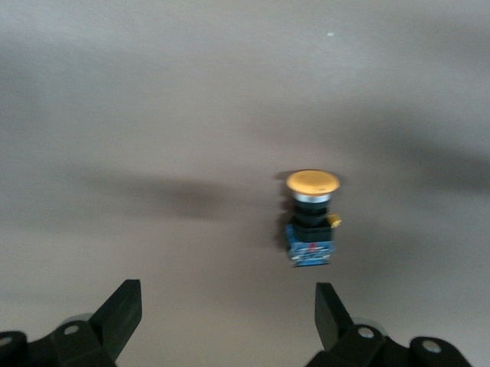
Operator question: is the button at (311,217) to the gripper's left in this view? No
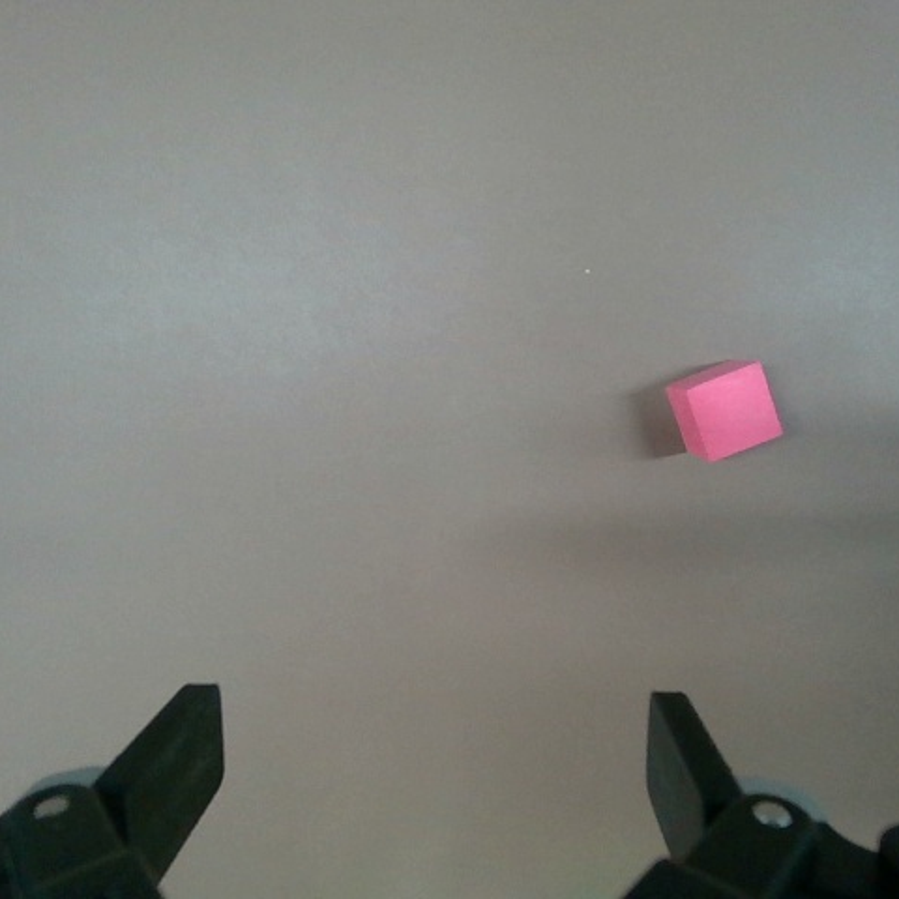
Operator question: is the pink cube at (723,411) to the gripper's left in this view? No
